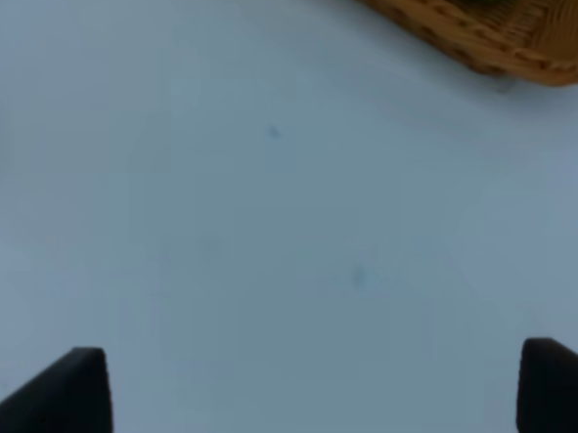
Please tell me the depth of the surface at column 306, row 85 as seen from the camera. Somewhere near 38.8 centimetres.
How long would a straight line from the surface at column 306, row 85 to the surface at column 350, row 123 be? Best guess: 3.8 centimetres.
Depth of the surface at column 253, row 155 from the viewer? Approximately 37.3 centimetres.
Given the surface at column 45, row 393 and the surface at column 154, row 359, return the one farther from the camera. The surface at column 154, row 359 is more distant.
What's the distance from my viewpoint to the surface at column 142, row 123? 37.0 centimetres.
